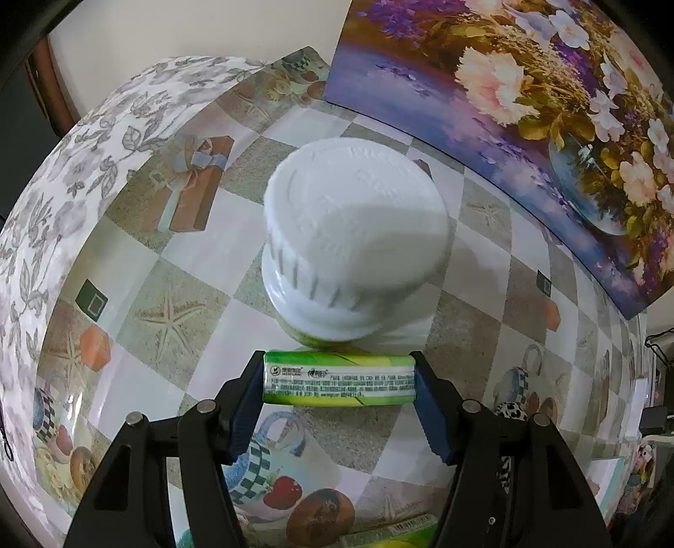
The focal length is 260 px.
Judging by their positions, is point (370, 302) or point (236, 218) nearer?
point (370, 302)

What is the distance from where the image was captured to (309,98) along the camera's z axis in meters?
0.223

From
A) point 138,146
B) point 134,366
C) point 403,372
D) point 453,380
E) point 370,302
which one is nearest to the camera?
point 370,302

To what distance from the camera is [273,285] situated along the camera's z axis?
8.8cm

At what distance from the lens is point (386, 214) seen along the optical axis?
0.201 feet

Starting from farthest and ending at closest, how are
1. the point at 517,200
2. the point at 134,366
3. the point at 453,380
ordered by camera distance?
the point at 517,200 → the point at 453,380 → the point at 134,366

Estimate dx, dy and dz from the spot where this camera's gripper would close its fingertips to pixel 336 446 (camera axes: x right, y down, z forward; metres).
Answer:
(0.001, 0.058, 0.003)

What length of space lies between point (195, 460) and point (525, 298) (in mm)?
248

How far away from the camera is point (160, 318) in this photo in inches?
5.35

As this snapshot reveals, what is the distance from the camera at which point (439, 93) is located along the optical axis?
6.92 inches

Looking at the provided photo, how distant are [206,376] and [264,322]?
4.9 cm

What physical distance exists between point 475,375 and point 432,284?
0.243 ft

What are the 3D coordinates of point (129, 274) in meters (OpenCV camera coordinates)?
(-0.140, -0.011, 0.134)

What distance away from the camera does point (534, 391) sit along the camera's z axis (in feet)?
0.526

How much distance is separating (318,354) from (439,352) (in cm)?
9.7

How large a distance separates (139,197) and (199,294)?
9.1 centimetres

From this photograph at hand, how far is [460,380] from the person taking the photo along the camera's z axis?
0.512 feet

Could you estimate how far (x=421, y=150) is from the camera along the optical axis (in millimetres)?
219

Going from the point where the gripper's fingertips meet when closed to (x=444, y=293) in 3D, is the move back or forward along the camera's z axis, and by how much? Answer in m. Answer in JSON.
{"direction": "forward", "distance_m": 0.043}

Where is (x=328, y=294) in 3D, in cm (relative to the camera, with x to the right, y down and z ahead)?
(-0.2, 0.1, 6.1)

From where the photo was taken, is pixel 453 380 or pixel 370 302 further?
pixel 453 380

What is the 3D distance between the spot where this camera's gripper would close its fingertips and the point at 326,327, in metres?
0.050

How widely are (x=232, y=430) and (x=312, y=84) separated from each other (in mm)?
328

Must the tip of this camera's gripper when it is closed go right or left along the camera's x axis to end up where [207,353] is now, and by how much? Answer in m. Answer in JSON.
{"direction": "left", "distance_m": 0.076}

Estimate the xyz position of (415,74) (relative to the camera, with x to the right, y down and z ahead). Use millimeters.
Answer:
(74, -200, 169)

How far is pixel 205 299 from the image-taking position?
14.6 centimetres

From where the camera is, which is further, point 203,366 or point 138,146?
point 138,146
